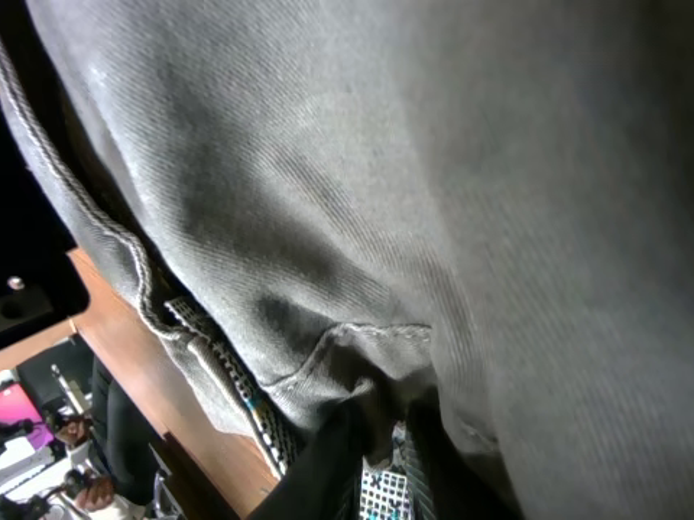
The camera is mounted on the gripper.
Can you see whether point (568, 366) or point (430, 322) is farther from the camera?
Options: point (568, 366) | point (430, 322)
point (430, 322)
So how far away from us is point (422, 358) in this picture?
Options: 32.6 centimeters | 17.8 centimeters | 9.7 centimeters
9.7 centimeters
Does point (171, 461) sit beyond the 20 centimeters mark from the camera?
Options: No | Yes
Yes
